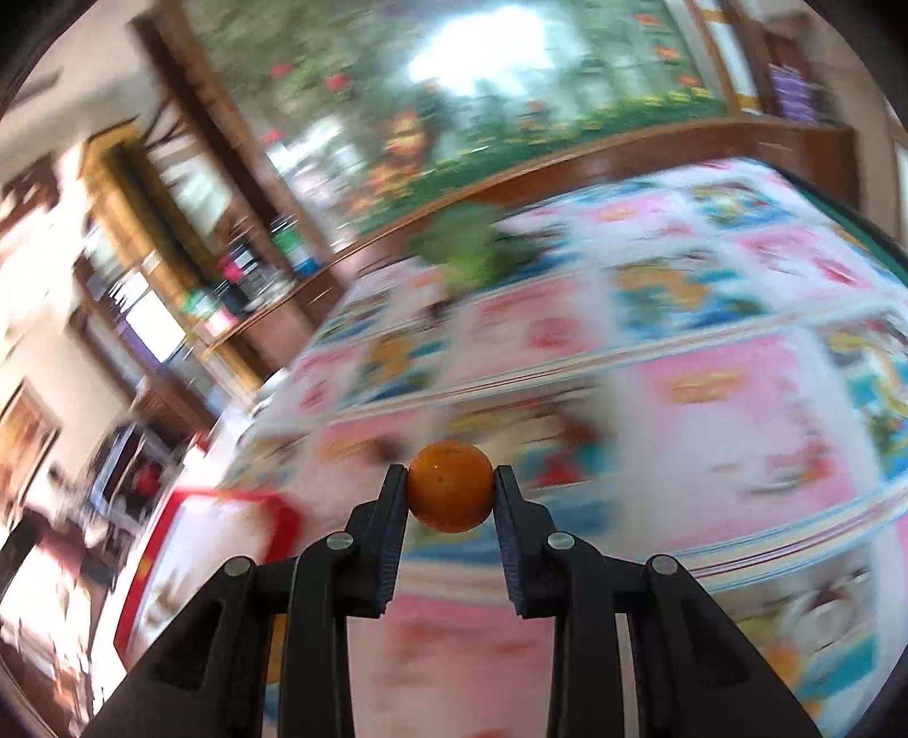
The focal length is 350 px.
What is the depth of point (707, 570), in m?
0.110
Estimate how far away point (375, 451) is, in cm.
29.0
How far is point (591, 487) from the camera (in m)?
0.176
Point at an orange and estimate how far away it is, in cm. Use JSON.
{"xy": [449, 477], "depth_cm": 11.0}
